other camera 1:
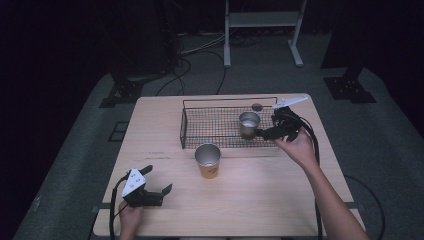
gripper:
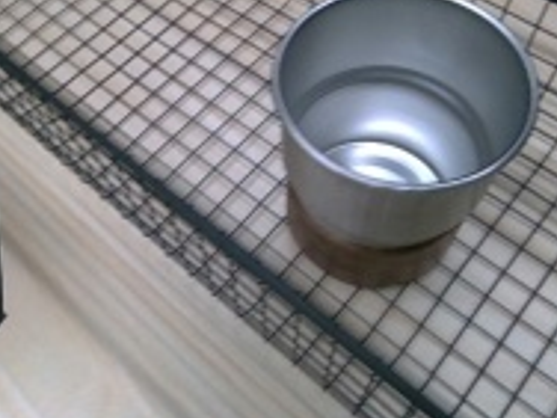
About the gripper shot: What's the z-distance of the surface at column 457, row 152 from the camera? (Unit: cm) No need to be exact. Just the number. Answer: 25
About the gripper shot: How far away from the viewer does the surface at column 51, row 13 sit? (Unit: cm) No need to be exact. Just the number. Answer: 32
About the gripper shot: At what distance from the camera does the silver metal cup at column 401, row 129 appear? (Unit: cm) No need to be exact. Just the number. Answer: 26
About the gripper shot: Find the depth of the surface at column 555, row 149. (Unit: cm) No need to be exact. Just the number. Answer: 28
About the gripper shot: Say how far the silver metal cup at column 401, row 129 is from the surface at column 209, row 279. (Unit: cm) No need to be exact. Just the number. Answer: 10
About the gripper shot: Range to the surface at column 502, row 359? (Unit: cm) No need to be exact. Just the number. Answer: 24
